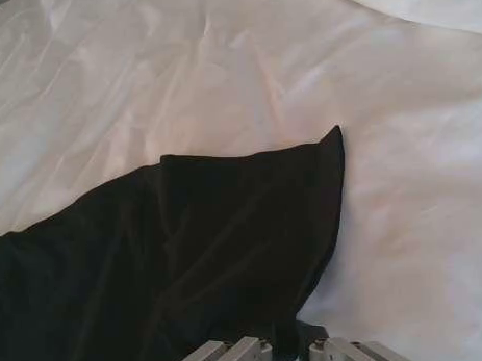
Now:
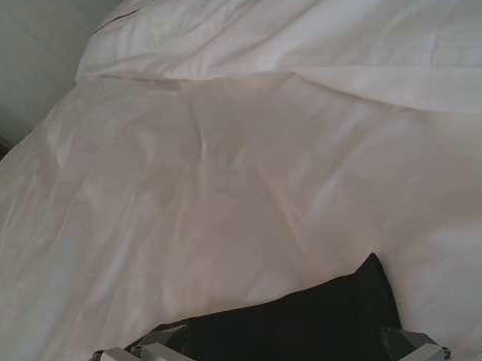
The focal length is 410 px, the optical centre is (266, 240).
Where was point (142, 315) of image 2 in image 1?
[122, 162]
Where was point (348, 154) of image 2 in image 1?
[337, 49]
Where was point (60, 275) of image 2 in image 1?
[45, 124]
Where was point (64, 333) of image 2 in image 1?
[43, 172]
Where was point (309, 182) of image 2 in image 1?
[298, 67]
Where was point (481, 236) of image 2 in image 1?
[426, 121]
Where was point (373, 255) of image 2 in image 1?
[337, 127]
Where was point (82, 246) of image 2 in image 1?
[70, 102]
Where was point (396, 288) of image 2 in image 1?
[349, 154]
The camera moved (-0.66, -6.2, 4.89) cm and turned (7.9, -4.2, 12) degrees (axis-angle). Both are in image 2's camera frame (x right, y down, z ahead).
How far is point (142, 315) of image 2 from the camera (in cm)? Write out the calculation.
Same point in image 1: (122, 162)
Lens distortion: small
Corrected for the turn = (122, 162) rotated by (-7.9, 4.2, -12) degrees = (150, 247)
Shift in y = 247 − 315 = -68 px
Pixels from centre = 247 − 240 = 7 px
Depth = (focal length × move down − pixels from centre × move ahead) ÷ shift = (410 × (-6.2) − 7 × 4.89) ÷ (-68) = (-2542 − 34.23) ÷ (-68) = -2576.23 ÷ (-68) = 37.9 cm
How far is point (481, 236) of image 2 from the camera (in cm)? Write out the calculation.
Same point in image 1: (426, 121)
Lens distortion: small
Corrected for the turn = (426, 121) rotated by (-7.9, 4.2, -12) degrees = (432, 144)
Shift in y = 144 − 236 = -92 px
Pixels from centre = 144 − 240 = -96 px
Depth = (focal length × move down − pixels from centre × move ahead) ÷ shift = (410 × (-6.2) − (-96) × 4.89) ÷ (-92) = (-2542 − (-469.44)) ÷ (-92) = -2072.56 ÷ (-92) = 22.5 cm
